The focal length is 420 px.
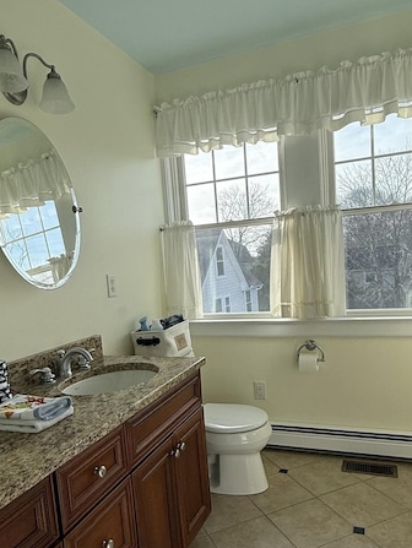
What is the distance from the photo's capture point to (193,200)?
288 cm

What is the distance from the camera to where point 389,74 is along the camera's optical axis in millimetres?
2325

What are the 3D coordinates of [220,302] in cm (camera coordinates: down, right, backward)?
(21, 9, -283)

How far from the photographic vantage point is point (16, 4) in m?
1.80

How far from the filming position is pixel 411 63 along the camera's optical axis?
229cm

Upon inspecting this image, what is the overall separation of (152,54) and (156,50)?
0.04 meters

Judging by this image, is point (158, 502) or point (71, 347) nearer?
point (158, 502)

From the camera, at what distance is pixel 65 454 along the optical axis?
0.98m

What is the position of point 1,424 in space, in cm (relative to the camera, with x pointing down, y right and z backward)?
(44, -58, -115)

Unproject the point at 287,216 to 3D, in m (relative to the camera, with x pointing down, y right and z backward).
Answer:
(-0.33, 0.49, -2.55)

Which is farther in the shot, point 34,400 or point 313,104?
point 313,104

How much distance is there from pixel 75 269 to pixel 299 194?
1410mm

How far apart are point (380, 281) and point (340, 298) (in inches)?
9.9

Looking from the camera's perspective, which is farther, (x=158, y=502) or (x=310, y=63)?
(x=310, y=63)

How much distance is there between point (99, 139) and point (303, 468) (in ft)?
7.15

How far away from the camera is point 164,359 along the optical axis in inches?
73.9

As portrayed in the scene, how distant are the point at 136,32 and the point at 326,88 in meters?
1.08

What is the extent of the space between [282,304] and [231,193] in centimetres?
80

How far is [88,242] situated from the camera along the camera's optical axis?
2.13 meters

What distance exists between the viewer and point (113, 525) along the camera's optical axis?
120cm

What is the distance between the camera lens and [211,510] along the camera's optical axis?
2.00m

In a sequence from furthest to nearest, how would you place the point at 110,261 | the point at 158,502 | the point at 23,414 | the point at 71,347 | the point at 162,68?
1. the point at 162,68
2. the point at 110,261
3. the point at 71,347
4. the point at 158,502
5. the point at 23,414

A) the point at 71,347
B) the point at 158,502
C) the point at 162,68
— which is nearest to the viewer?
the point at 158,502
